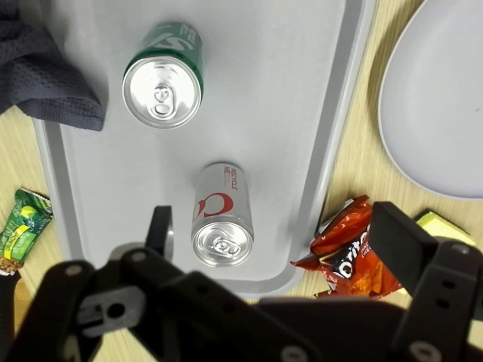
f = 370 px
### Given the grey tray and the green Sprite can at (164,75), return the one farther from the camera.
[a] the green Sprite can
[b] the grey tray
b

### Tell me if the silver Coke can at (224,216) would slide into a 0.02 metres opening without touching the sides.
[a] No
[b] Yes
a

